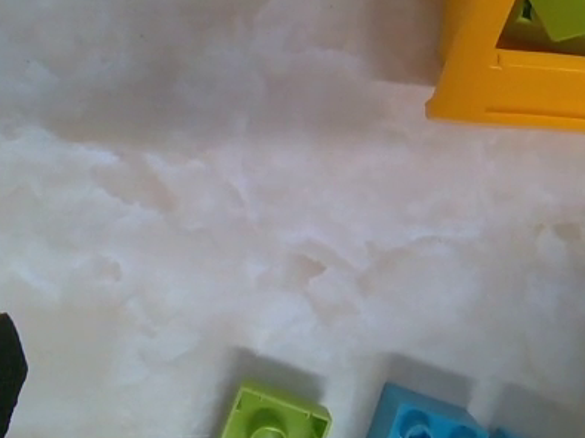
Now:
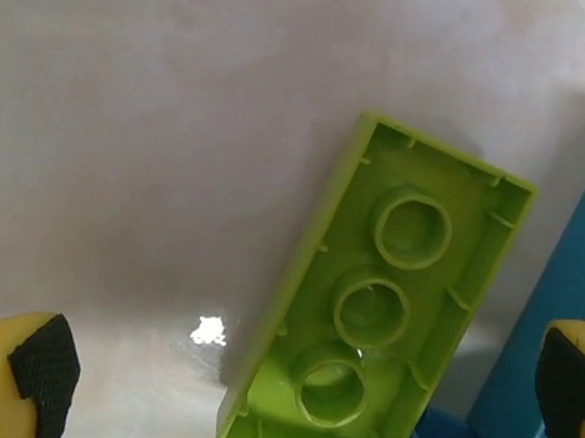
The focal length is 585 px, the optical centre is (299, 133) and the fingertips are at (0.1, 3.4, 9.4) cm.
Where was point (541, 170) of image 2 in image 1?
[349, 400]
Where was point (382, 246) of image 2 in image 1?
out of view
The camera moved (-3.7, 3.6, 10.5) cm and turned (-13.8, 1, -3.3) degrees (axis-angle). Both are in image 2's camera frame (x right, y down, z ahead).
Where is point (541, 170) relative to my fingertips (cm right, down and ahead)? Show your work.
In image 1: (349, 400)
Lens distortion: small
Without the rotation = (349, 400) rotated by (13.8, -1, 3.3) degrees = (325, 246)
Disparity in x = 325 - 541 = -216 px
Pixels from centre = 325 - 299 = 26 px
Depth = (focal length * move right - pixels from centre * move ahead) / disparity = (585 * (-3.7) - 26 * 10.5) / (-216) = (-2164.5 - 273) / (-216) = -2437.5 / (-216) = 11.3 cm
Right of the camera = (x - centre x) * depth / focal length = (541 - 299) * 11.3 / 585 = 4.7 cm
Down from the camera = (y - centre y) * depth / focal length = (170 - 133) * 11.3 / 585 = 0.7 cm
Offset = (right, down, depth) - fingertips = (4.7, 0.7, 11.3) - (0.1, 3.4, 9.4) = (4.6, -2.7, 1.9) cm
Is that point where the fingertips would close? no
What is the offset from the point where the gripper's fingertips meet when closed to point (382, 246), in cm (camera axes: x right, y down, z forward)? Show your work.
In image 1: out of view, so can't triangulate
Depth: about 9.9 cm
Right of the camera = (x - centre x) * depth / focal length = (382 - 299) * 9.9 / 585 = 1.4 cm
Down from the camera = (y - centre y) * depth / focal length = (246 - 133) * 9.9 / 585 = 1.9 cm
Offset = (right, down, depth) - fingertips = (1.4, 1.9, 9.9) - (0.1, 3.4, 9.4) = (1.3, -1.5, 0.5) cm
Is that point where the fingertips would close? maybe
